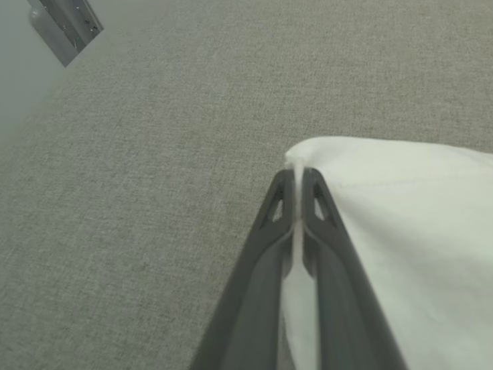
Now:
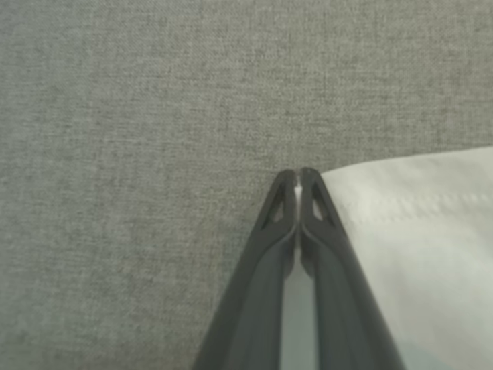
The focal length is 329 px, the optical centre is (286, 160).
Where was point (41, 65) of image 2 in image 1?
[184, 120]
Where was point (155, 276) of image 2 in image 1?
[240, 234]
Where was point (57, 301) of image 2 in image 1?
[172, 246]
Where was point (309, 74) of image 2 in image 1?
[344, 135]
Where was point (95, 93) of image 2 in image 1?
[216, 136]
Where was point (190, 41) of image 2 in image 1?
[276, 115]
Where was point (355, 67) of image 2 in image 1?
[371, 133]
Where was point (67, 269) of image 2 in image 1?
[183, 228]
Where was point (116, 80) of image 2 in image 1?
[230, 130]
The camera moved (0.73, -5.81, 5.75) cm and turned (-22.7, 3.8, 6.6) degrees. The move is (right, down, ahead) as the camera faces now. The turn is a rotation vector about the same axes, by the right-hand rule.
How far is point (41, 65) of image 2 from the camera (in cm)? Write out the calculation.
Match in image 1: (184, 120)
Lens distortion: too large to triangulate
Depth ~ 11.8 cm
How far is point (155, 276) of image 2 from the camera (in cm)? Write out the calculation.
Match in image 1: (240, 234)
Lens distortion: small
With the camera's turn undone = (240, 234) rotated by (22.7, -3.8, -6.6) degrees = (219, 108)
Parallax in y = 108 - 276 = -168 px
Pixels from centre = 108 - 160 = -52 px
Depth = (focal length * move down - pixels from centre * move ahead) / parallax = (329 * (-5.81) - (-52) * 5.75) / (-168) = (-1911.49 - (-299)) / (-168) = -1612.49 / (-168) = 9.6 cm
